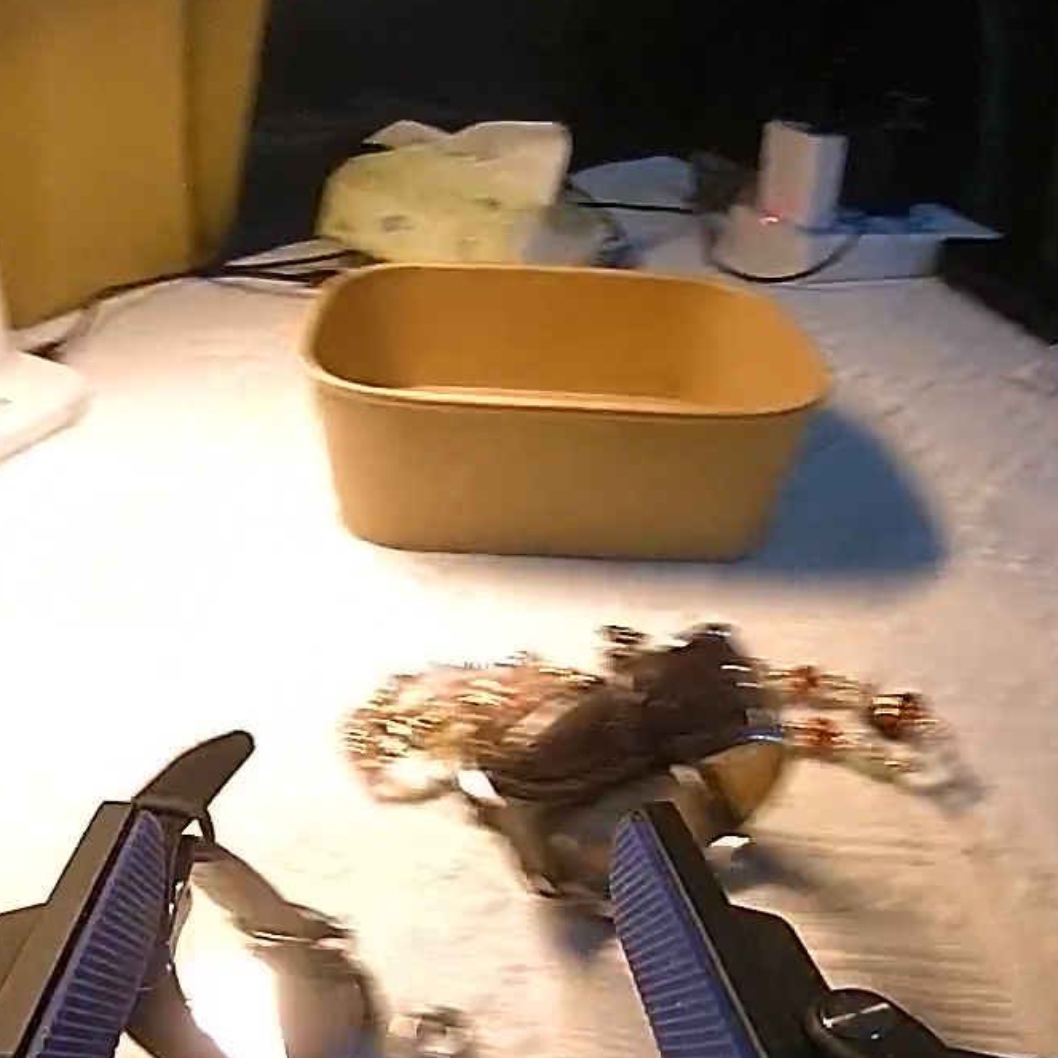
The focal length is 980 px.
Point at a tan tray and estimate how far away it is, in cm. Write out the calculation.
Position in the image: (492, 409)
Opposite edges: (319, 402), (807, 421)
Size in pixels = √((807 - 319)² + (421 - 402)²) = 488 px
Actual size ≈ 14.1 cm
Distance from the camera = focal length × actual size / size in pixels = 980 × 14.1 / 488 = 28.3 cm
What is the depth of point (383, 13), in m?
0.596
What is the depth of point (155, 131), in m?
0.444
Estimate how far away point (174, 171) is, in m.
0.467
